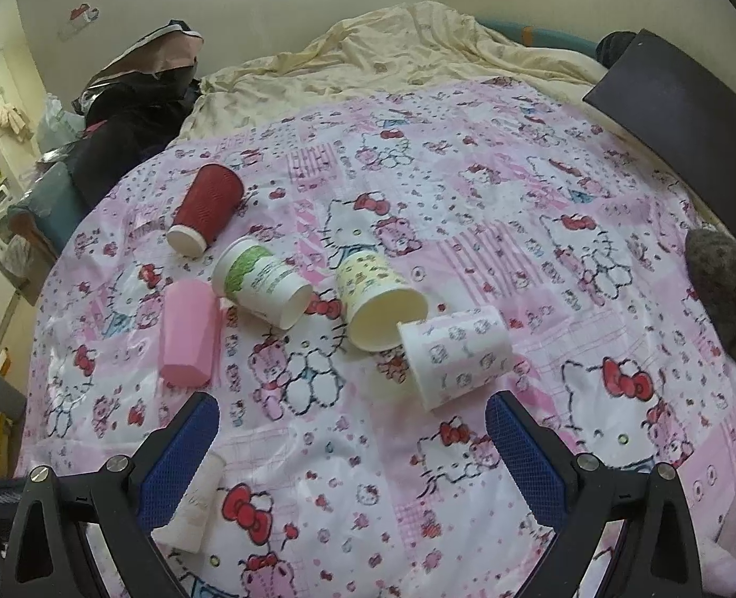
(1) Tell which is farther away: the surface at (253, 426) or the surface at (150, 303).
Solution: surface at (150, 303)
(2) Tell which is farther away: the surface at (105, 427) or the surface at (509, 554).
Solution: surface at (105, 427)
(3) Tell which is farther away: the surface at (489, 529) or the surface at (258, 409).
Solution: surface at (258, 409)
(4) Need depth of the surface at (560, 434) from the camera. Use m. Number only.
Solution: 0.197
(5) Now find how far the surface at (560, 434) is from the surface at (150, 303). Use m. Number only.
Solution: 0.472
